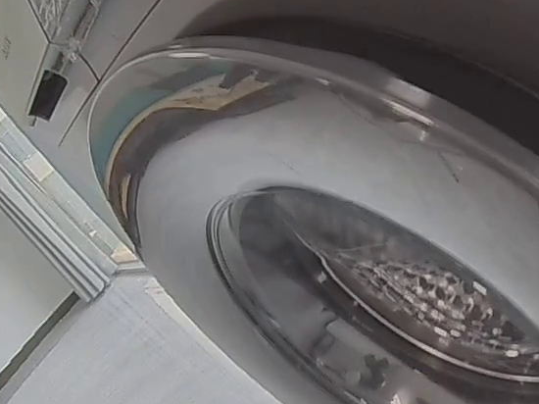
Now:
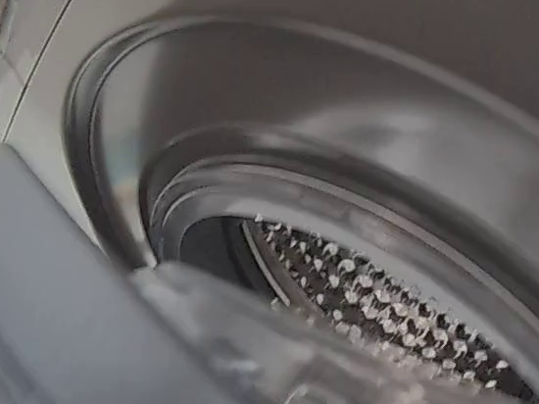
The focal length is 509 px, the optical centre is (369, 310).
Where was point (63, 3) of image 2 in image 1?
[145, 10]
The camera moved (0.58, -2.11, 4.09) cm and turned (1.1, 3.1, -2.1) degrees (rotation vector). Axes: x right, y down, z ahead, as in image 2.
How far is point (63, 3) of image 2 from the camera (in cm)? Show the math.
Same point in image 1: (145, 10)
Lens distortion: too large to triangulate
Depth by eye ~ 14.5 cm
